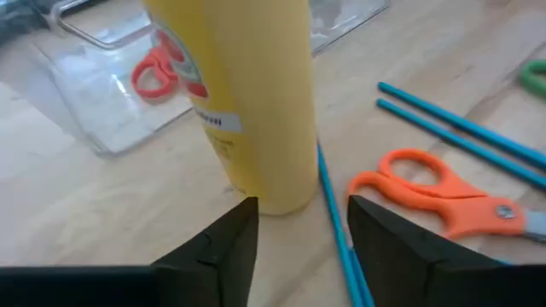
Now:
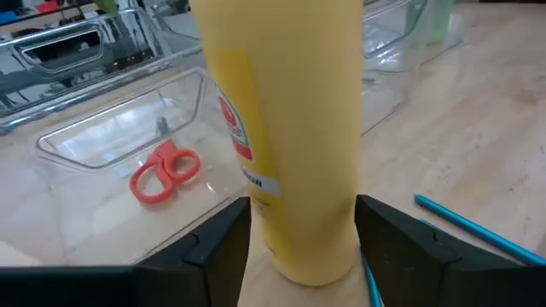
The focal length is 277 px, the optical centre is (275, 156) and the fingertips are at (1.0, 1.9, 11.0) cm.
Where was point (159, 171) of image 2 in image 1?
[156, 71]
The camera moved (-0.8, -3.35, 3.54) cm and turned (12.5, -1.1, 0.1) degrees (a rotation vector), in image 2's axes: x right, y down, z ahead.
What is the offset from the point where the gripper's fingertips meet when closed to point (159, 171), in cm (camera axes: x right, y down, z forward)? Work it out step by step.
Match in image 1: (156, 71)
Lens distortion: small
With the camera's turn undone = (156, 71) rotated by (-12.5, 1.1, -0.1) degrees = (167, 135)
Parallax in y = 135 − 171 = -36 px
Pixels from centre = 135 − 156 = -21 px
Depth = (focal length × move down − pixels from centre × move ahead) / parallax = (277 × (-3.35) − (-21) × 3.54) / (-36) = (-927.95 − (-74.34)) / (-36) = -853.61 / (-36) = 23.7 cm
Right of the camera = (x − centre x) × depth / focal length = (159 − 275) × 23.7 / 277 = -9.9 cm
Down from the camera = (y − centre y) × depth / focal length = (171 − 156) × 23.7 / 277 = 1.3 cm
Offset = (right, down, depth) − fingertips = (-9.9, 1.3, 23.7) − (1.0, 1.9, 11.0) = (-10.9, -0.6, 12.7) cm
Would closing now pinch that exact spot? no
